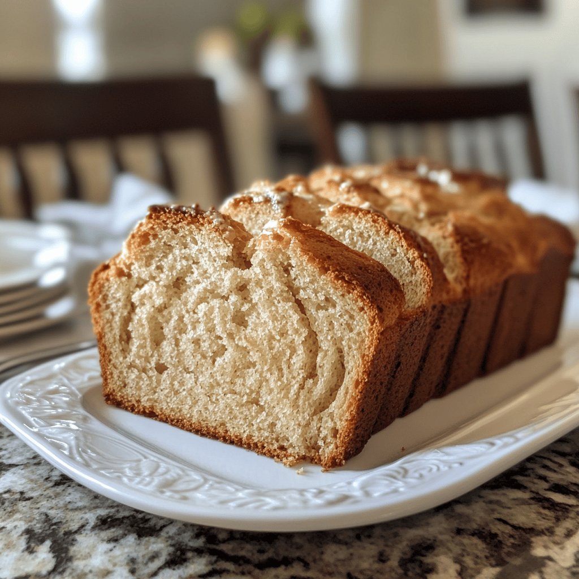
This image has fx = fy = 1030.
Question: Report the depth value at the wooden dining chair at 432,125. I need it in m. Reply in plain English.
Answer: The wooden dining chair at 432,125 sits about 1.96 m away.

